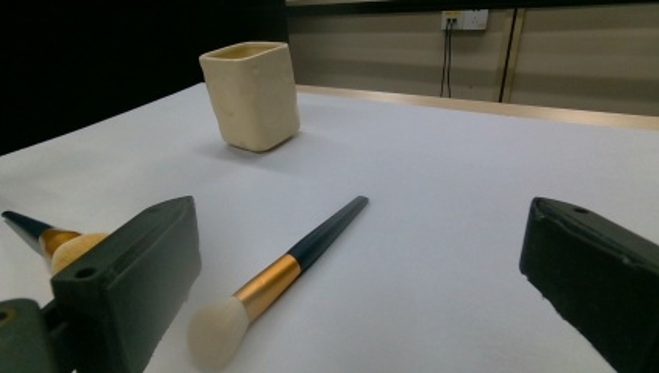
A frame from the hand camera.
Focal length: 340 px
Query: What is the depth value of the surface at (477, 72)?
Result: Roughly 137.8 centimeters.
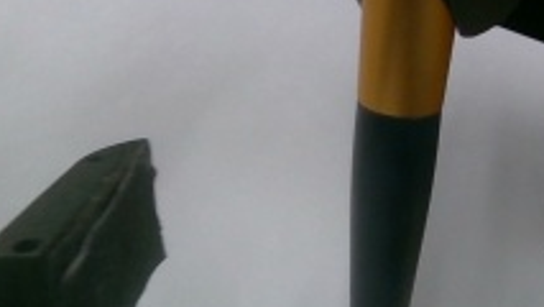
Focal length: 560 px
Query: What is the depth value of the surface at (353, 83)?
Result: Roughly 35.9 centimeters.
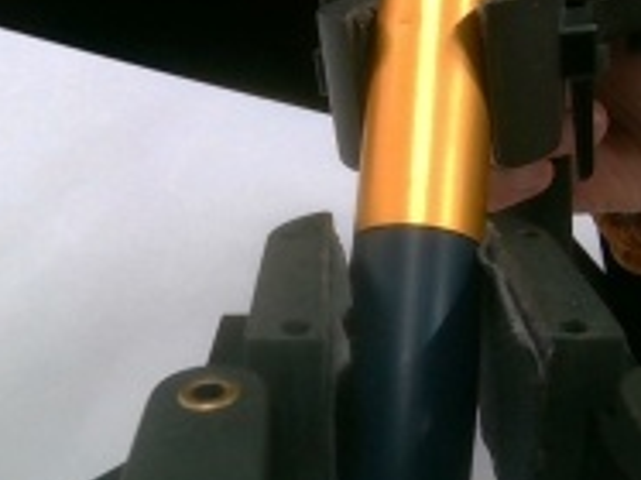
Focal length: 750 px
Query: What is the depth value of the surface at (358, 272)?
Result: Roughly 8.7 centimeters.
